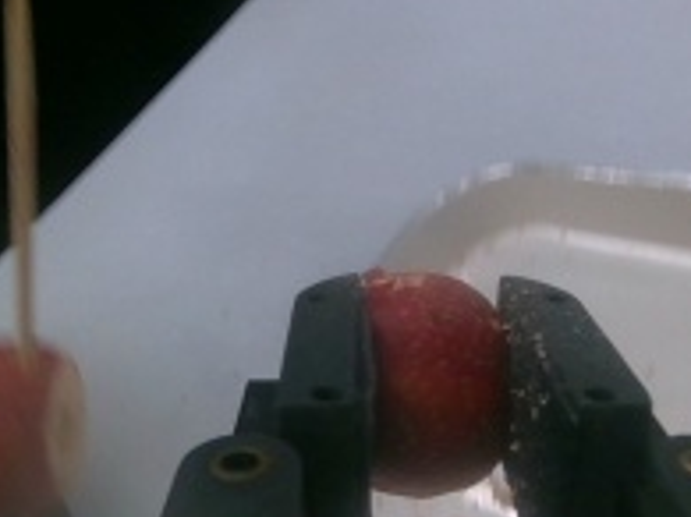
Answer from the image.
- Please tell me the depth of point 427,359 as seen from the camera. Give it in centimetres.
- Its depth is about 9.1 centimetres.
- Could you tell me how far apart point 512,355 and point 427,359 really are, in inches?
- About 0.4 inches.
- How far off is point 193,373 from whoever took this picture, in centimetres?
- Around 27.0 centimetres.
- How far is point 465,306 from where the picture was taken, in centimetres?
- 9.6 centimetres, roughly.
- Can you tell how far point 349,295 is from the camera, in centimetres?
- 9.8 centimetres, roughly.
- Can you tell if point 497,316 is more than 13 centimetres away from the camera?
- No
